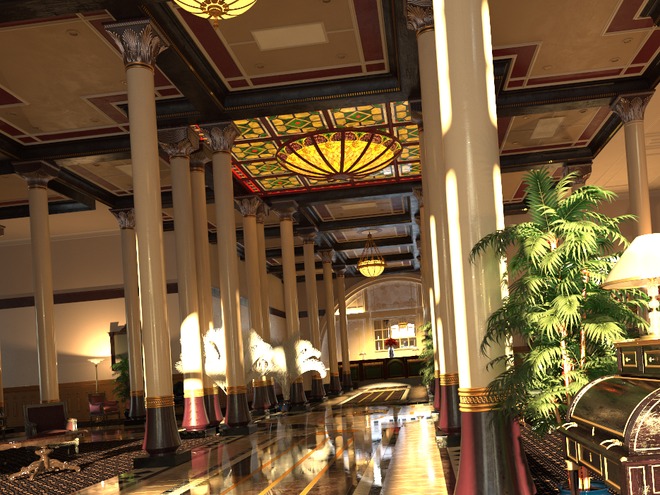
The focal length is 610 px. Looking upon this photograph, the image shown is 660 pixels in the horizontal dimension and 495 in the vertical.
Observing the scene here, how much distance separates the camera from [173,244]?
21.1m

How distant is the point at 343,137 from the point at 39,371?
7.96m

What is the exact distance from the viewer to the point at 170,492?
5.93 meters

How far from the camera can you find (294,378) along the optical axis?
16547 millimetres

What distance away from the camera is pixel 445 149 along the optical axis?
4006 millimetres

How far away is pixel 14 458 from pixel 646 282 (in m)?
11.0

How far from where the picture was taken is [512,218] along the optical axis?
21.9m

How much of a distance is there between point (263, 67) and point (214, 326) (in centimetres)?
1278

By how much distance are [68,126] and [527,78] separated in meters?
8.79

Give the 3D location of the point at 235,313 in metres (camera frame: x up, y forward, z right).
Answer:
(-1.26, 11.70, -1.77)

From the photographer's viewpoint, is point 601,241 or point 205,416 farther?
point 205,416

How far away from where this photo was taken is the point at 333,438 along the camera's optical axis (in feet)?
30.8

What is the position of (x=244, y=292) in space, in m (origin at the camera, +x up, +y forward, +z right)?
(-1.93, 26.25, -3.57)

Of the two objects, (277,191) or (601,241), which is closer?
(601,241)

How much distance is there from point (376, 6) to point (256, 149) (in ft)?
19.1

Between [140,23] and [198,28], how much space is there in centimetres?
109

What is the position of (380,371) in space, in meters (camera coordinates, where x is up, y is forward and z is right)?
(-6.07, 29.60, 2.56)

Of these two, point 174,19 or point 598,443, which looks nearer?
point 598,443

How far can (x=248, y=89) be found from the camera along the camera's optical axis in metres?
11.7

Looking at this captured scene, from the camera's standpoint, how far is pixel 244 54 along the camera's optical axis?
1057cm

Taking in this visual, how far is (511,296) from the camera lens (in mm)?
3655

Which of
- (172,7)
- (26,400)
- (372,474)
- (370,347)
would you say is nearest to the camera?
(372,474)

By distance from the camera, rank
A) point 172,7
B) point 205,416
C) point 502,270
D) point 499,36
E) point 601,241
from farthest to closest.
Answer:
1. point 205,416
2. point 499,36
3. point 172,7
4. point 502,270
5. point 601,241
